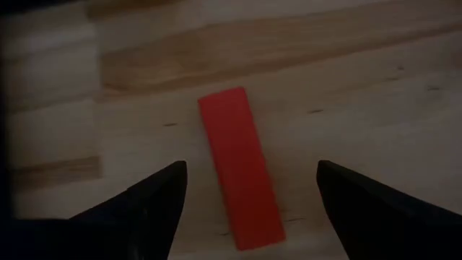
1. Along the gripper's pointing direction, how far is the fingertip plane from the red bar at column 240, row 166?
11 millimeters
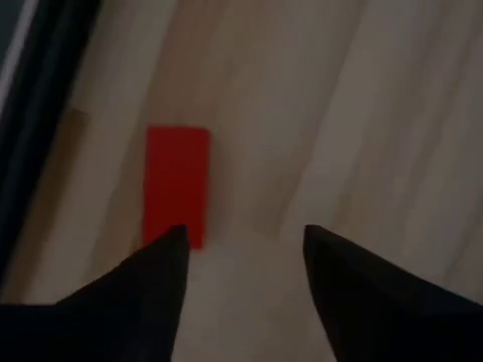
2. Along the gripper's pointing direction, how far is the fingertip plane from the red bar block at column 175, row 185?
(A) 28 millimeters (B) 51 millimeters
(B) 51 millimeters
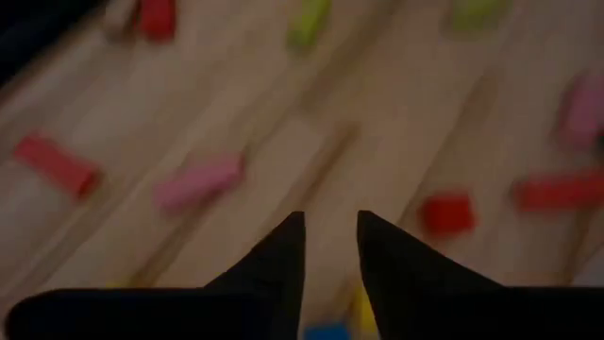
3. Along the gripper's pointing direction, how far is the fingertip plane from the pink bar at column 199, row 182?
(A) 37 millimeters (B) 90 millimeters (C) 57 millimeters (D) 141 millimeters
(D) 141 millimeters
